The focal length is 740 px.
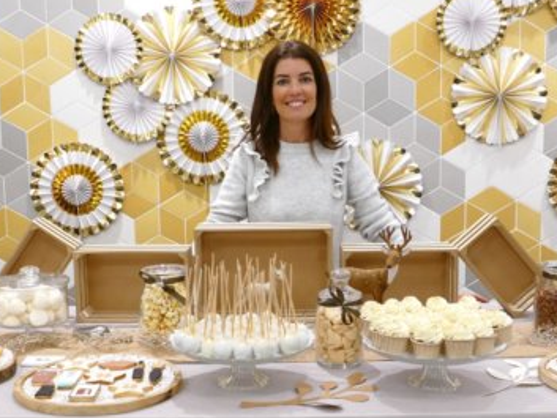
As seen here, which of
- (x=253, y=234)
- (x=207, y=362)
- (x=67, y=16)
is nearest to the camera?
(x=207, y=362)

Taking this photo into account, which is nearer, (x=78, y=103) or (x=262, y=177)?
(x=262, y=177)

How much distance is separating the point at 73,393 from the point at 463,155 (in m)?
2.69

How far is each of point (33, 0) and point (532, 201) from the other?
2697 mm

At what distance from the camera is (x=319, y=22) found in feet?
11.8

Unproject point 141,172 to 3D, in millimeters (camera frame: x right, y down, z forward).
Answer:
(-694, -183, 3728)

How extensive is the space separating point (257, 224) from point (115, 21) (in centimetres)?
195

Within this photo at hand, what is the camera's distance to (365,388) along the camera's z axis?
5.22ft

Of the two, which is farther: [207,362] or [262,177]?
[262,177]

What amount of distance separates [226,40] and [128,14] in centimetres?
50

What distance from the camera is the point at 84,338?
1.94 metres

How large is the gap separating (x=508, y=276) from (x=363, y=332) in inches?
30.3

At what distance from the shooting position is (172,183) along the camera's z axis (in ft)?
12.3

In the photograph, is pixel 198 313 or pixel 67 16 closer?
pixel 198 313

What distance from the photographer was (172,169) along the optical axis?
146 inches

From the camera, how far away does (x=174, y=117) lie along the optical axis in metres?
3.67

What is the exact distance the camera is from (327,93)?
2.70m

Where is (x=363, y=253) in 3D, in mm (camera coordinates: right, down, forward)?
(245, 127, 2115)

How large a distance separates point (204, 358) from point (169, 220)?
227 cm

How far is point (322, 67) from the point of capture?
269 cm

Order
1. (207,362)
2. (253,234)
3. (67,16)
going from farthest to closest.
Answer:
(67,16)
(253,234)
(207,362)

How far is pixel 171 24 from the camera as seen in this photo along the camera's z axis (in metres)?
3.61

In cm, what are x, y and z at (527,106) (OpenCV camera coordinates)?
(125, -51, 369)
